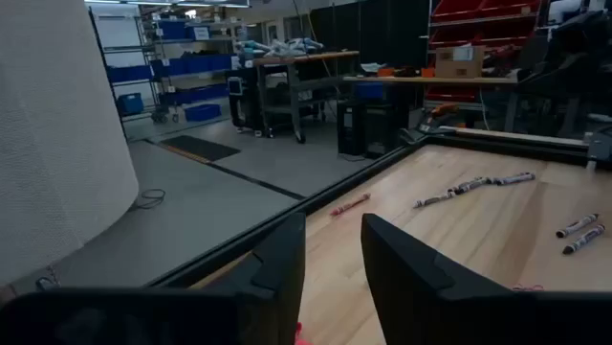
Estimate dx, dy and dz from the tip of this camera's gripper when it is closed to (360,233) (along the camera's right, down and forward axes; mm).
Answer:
(62, 61, 319)

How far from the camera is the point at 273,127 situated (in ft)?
13.59

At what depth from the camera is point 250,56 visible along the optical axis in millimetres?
3928

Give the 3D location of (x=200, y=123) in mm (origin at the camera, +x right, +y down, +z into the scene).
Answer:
(-1777, -859, 5109)

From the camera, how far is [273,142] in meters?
3.92

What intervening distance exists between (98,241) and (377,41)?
4.11 m

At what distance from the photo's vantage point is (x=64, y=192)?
12.3 centimetres

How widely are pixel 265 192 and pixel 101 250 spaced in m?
1.19

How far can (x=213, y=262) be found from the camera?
37.5 centimetres

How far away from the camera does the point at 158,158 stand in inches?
145.86

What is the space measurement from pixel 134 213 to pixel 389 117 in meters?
2.34

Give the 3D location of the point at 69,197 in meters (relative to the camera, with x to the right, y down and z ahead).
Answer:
(-0.097, 0.009, 0.125)

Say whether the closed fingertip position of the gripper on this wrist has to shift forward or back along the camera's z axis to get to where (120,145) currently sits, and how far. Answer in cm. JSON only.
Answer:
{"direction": "forward", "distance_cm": 5.4}

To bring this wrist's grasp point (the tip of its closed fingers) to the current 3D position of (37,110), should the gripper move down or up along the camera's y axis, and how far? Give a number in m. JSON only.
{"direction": "up", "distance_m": 0.043}

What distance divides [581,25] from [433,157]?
1.040 feet

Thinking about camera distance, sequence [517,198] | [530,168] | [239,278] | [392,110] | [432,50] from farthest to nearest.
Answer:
[432,50]
[392,110]
[530,168]
[517,198]
[239,278]

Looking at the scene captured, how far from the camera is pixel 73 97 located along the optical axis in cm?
12.9

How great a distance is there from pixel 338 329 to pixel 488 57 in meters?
3.25

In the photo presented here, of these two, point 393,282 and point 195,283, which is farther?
point 195,283

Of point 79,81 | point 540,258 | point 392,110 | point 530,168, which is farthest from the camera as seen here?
point 392,110

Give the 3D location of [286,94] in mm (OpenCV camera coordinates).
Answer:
(-275, -1029, 3954)

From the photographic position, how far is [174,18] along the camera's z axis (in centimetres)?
440.5

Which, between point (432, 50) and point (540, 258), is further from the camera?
point (432, 50)

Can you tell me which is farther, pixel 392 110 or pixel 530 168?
pixel 392 110

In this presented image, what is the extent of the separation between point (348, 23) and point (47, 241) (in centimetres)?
510.6

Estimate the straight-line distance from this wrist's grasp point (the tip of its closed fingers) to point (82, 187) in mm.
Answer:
110

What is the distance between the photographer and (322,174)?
284.2 cm
